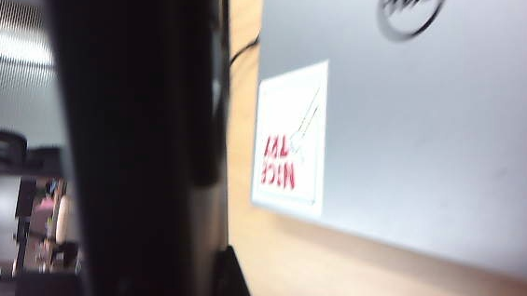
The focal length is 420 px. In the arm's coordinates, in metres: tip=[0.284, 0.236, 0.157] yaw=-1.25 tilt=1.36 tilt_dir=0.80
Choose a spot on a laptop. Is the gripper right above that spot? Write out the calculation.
Laptop: pixel (406, 112)
Going straight down, the gripper lands at: (522, 290)
Gap right in the picture ≈ -0.028 m
Gap up in the picture ≈ 0.075 m
Picture right, in the arm's axes = (cos(yaw), sin(yaw)) = (cos(-1.25), sin(-1.25)) = (0.315, -0.949)
Picture up, in the arm's axes = (-sin(yaw), cos(yaw)) = (0.949, 0.315)
Move = gap right × picture right + gap up × picture up = -0.028 × (0.315, -0.949) + 0.075 × (0.949, 0.315) = (0.062, 0.050) m
New position = tip + move = (0.284, 0.236) + (0.062, 0.050) = (0.346, 0.286) m
Distance to move = √(0.062² + 0.050²) = 0.080 m
Lined up (within 0.02 m)? 0.080 ≥ 0.02, so no
